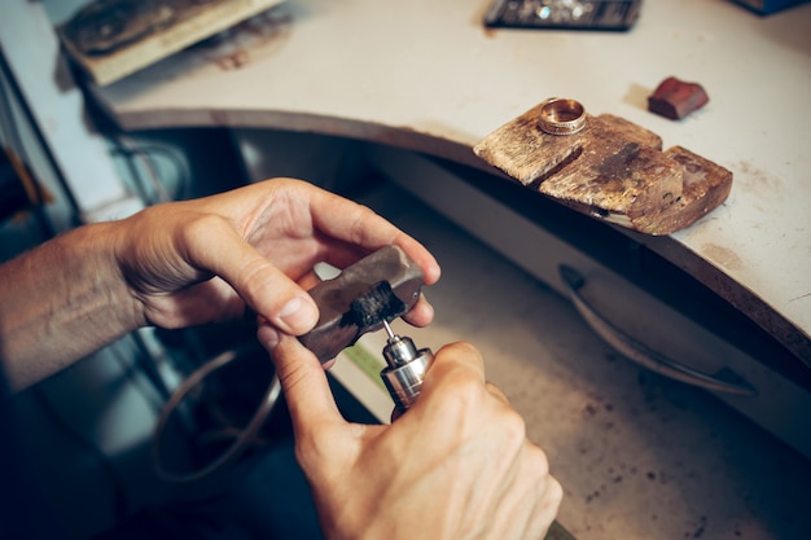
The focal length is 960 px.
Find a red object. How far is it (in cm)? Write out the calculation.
Location: (676, 99)
Edge pixels: (648, 102), (706, 95)
Apparent span = sqrt((706 - 648)^2 + (102 - 95)^2) = 58 px
Real span ≈ 3.5 cm
Depth = focal length * real span / apparent span = 960 * 3.5 / 58 = 57.9 cm
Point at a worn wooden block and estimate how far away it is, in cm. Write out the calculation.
Location: (610, 171)
Edge pixels: (476, 145), (724, 197)
Apparent span = sqrt((724 - 476)^2 + (197 - 145)^2) = 253 px
Real span ≈ 13.5 cm
Depth = focal length * real span / apparent span = 960 * 13.5 / 253 = 51.2 cm
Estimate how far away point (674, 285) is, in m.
0.580
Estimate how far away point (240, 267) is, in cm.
50.8
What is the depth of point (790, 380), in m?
0.523
